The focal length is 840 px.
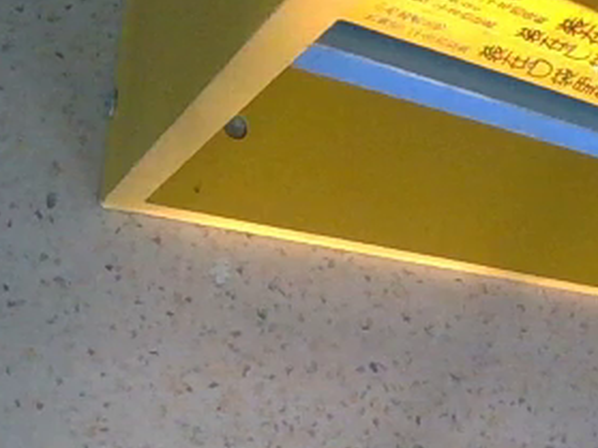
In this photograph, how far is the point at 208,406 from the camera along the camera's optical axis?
11.81 inches

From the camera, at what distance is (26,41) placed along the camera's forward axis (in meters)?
0.304

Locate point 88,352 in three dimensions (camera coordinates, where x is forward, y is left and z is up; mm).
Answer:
(287, 70, -43)

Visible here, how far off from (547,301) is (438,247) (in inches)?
2.78

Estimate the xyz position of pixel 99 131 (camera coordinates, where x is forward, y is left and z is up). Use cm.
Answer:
(30.8, 7.0, 3.2)

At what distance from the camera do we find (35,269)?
11.28 inches

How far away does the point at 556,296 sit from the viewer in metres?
0.382

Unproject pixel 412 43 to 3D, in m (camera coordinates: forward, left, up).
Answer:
(0.190, -0.026, 0.041)

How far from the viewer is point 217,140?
0.313 meters

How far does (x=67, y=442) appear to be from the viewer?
10.91 inches

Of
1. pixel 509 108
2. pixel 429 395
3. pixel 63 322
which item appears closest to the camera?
pixel 509 108

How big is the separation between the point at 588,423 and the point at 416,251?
0.122 meters

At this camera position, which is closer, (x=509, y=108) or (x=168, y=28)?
(x=509, y=108)

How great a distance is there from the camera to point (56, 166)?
11.74 inches

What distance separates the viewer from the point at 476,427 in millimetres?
346

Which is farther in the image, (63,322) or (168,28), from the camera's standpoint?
(63,322)

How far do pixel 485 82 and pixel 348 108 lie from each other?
146 mm

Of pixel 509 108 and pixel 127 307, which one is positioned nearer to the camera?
pixel 509 108

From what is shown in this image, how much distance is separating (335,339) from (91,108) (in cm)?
12.4

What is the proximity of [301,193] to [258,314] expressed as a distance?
0.049 metres

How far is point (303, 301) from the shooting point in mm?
326

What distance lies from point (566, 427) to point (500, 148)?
13.1 cm

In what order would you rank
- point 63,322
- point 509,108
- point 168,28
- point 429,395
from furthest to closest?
point 429,395 > point 63,322 > point 168,28 > point 509,108
